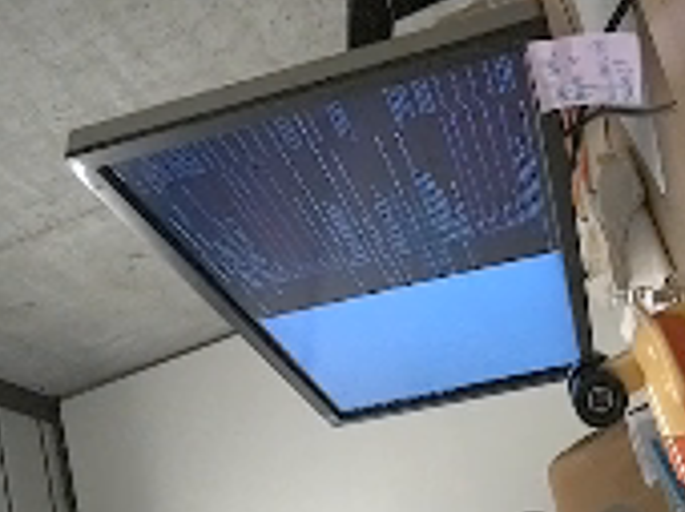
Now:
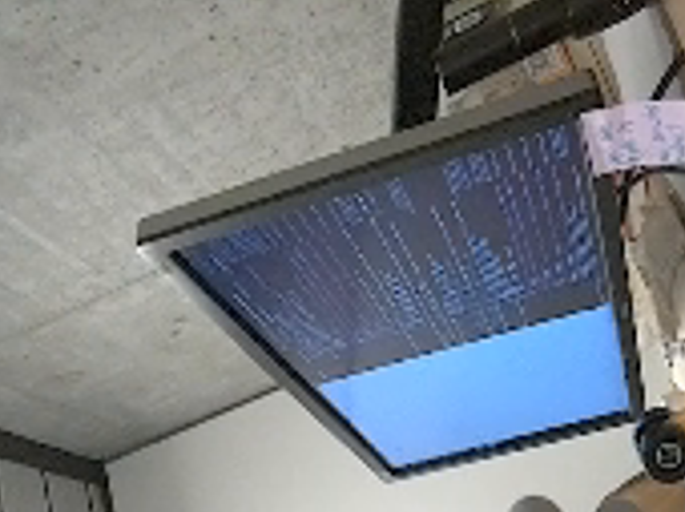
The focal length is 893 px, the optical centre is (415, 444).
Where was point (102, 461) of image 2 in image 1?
[56, 398]
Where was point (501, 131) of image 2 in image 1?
[447, 56]
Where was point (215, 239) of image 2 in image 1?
[148, 156]
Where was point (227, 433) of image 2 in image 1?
[184, 375]
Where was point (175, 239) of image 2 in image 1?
[105, 154]
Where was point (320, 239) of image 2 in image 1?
[258, 163]
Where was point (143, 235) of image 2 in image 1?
[74, 147]
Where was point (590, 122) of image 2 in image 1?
[537, 53]
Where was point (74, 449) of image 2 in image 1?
[28, 385]
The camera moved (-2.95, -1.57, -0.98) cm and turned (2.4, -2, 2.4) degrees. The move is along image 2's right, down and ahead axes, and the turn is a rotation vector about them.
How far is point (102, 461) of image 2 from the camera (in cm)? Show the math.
Same point in image 1: (56, 398)
Lens distortion: small
With the camera's turn undone = (56, 398) rotated by (-2.4, 2, -2.4) degrees = (91, 450)
Disparity in x = 91 - 102 = -11 px
Pixels from centre = 91 - 415 = -324 px
Depth = (focal length * move right - pixels from centre * move ahead) / disparity = (893 * (-2.95) - (-324) * (-0.98)) / (-11) = (-2634.35 - 317.52) / (-11) = -2951.87 / (-11) = 268.4 cm
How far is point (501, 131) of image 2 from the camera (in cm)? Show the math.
Same point in image 1: (447, 56)
Lens distortion: small, but non-square pixels can throw off triangulation
Depth: about 64.7 cm
